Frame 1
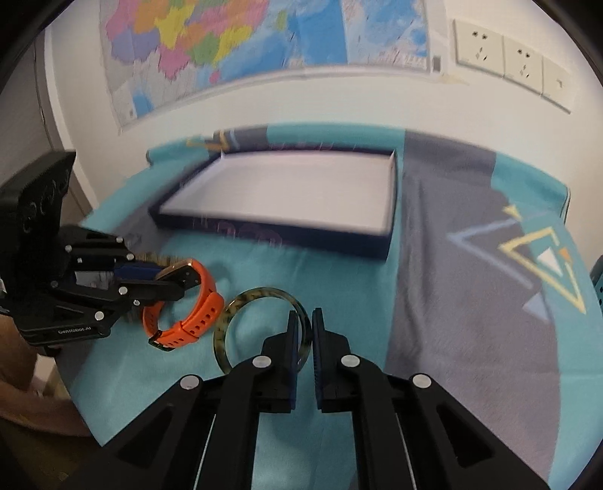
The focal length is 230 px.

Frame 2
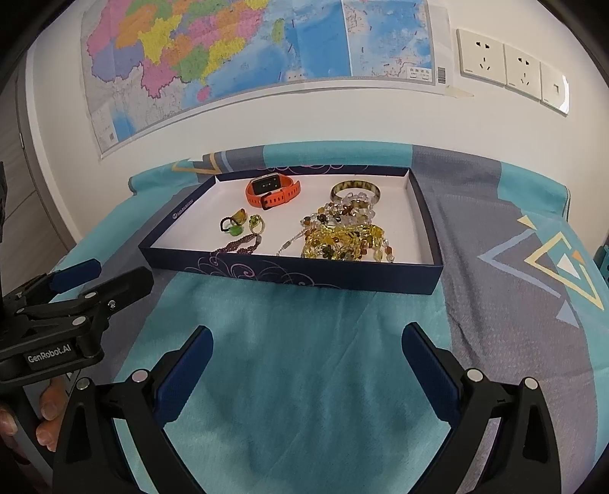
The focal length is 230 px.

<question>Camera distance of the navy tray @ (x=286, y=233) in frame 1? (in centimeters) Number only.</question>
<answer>19.9</answer>
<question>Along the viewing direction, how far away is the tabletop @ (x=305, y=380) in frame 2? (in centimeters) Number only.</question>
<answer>13.0</answer>
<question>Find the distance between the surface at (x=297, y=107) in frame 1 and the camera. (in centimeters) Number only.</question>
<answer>36.0</answer>
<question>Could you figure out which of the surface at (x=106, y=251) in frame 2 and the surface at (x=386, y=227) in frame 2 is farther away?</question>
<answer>surface at (x=106, y=251) in frame 2</answer>
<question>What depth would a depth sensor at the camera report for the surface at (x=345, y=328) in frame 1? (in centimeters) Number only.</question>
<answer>15.1</answer>
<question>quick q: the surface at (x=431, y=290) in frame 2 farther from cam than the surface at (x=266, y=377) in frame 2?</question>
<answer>yes</answer>
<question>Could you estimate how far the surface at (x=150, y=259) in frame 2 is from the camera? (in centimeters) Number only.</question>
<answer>22.1</answer>
